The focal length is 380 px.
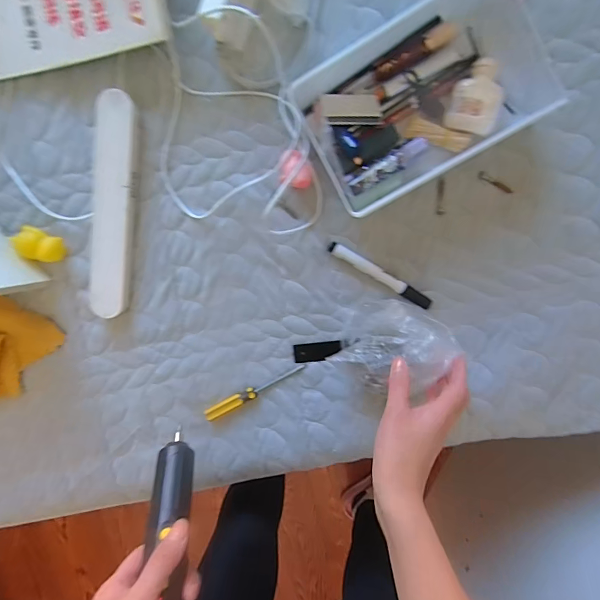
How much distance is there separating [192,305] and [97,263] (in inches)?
4.65

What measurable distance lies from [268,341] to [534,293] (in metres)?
0.316

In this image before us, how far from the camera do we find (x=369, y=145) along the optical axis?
1.367ft

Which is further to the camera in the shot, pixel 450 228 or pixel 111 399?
pixel 111 399

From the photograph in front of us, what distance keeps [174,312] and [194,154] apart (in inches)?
7.53

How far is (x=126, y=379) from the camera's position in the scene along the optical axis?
0.492 m

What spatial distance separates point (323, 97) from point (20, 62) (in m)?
0.338

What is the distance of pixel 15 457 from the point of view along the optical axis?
1.657ft

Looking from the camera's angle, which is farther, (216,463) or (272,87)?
(216,463)

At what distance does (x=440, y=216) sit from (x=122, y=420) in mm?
469

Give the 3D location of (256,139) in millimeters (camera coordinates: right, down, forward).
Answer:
(-50, -186, 444)

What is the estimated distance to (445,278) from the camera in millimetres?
449

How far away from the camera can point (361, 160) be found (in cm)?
42.1

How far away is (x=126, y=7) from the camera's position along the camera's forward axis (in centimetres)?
39.1

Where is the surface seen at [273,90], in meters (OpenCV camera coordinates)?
(-0.029, -0.231, 0.424)

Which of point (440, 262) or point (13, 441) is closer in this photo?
point (440, 262)

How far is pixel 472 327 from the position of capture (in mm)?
452

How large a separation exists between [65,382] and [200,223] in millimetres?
271

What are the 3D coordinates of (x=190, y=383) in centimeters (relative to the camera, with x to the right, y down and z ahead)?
(-13.9, 10.6, 48.9)

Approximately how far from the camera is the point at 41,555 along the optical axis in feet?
3.460

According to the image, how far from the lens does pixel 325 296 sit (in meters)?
0.463
